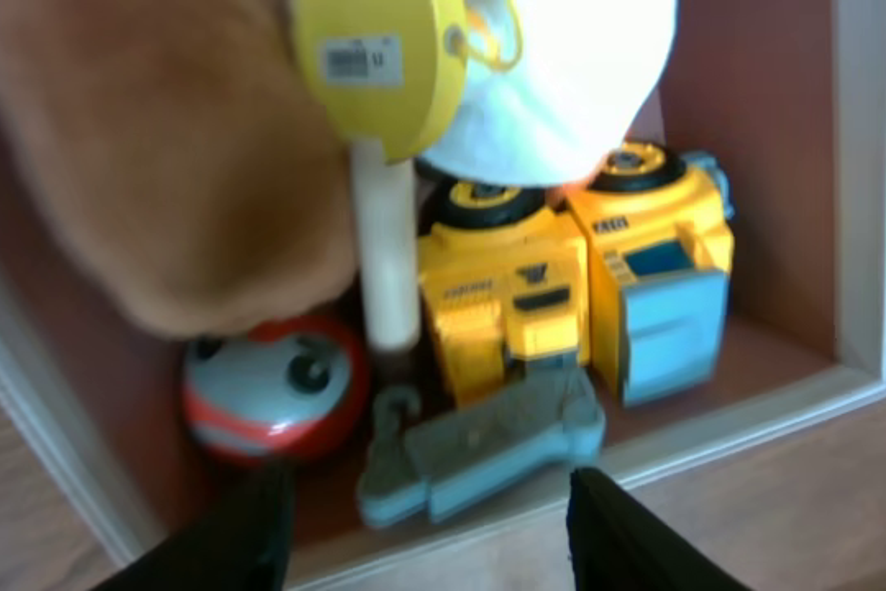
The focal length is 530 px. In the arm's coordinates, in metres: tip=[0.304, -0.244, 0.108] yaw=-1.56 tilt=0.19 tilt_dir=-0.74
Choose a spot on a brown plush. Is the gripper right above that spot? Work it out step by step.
Brown plush: at (178, 148)
Spot straight below the gripper: (407, 360)
Error right in the picture ≈ -0.048 m
Error up in the picture ≈ 0.056 m
Picture right, in the arm's axes = (cos(yaw), sin(yaw)) = (cos(-1.56), sin(-1.56)) = (0.011, -1.000)
Picture up, in the arm's axes = (-sin(yaw), cos(yaw)) = (1.000, 0.011)
Move = error right * picture right + error up * picture up = -0.048 * (0.011, -1.000) + 0.056 * (1.000, 0.011) = (0.055, 0.049) m
Goal = tip + move = (0.304, -0.244) + (0.055, 0.049) = (0.359, -0.195) m
Distance to move = sqrt(0.055^2 + 0.049^2) = 0.074 m
Lined up (within 0.02 m)? 0.074 >= 0.02, so no
